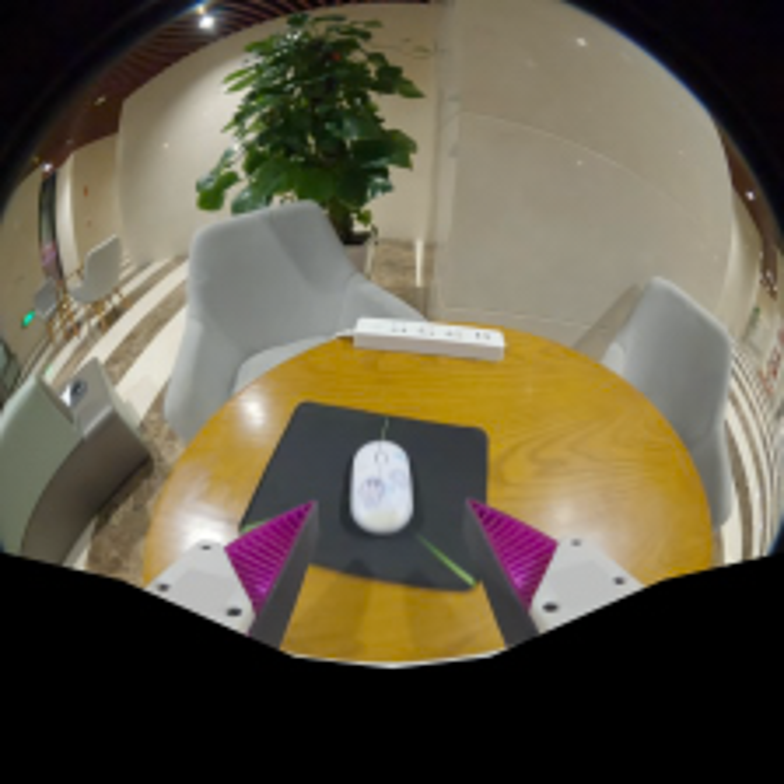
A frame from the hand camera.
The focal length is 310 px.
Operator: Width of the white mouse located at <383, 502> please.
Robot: 5.8 centimetres or so.
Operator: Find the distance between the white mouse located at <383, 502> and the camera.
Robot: Close to 27.3 centimetres.
